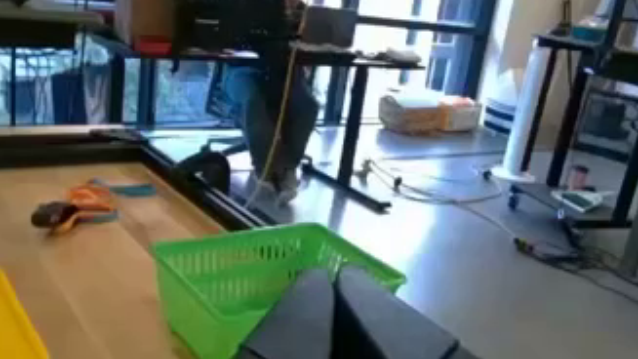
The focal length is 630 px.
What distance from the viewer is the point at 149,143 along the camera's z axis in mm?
822

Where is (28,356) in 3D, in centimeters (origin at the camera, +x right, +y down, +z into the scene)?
(-14.7, 8.9, 31.0)

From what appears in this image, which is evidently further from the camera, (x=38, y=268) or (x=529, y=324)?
(x=529, y=324)

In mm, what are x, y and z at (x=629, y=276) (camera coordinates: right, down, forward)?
(1433, 449, 3024)

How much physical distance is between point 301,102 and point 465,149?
84.63 inches

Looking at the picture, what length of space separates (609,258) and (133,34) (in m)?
2.46

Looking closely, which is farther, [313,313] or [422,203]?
[422,203]

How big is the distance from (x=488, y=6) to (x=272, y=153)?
8.430 feet

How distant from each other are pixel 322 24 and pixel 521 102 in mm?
1867

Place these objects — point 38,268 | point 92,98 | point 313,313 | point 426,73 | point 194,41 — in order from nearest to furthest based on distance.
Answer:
point 313,313 < point 38,268 < point 194,41 < point 92,98 < point 426,73

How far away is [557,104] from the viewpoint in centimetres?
431.7

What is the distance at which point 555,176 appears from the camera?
12.729 feet

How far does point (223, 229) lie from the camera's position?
62.7 centimetres

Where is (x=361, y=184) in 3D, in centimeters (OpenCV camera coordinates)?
(24.4, 2.9, 372.4)

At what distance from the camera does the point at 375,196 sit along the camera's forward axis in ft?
11.70

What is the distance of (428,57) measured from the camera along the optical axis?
4765 mm

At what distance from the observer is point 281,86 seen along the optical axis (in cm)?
291.1

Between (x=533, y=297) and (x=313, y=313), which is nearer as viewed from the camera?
(x=313, y=313)

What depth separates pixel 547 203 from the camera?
363.1 centimetres

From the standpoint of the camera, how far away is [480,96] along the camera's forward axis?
5018mm

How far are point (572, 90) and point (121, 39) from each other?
2.70 metres

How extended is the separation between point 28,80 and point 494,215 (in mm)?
2517

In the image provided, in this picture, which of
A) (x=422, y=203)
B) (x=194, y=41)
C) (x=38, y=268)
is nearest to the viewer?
(x=38, y=268)
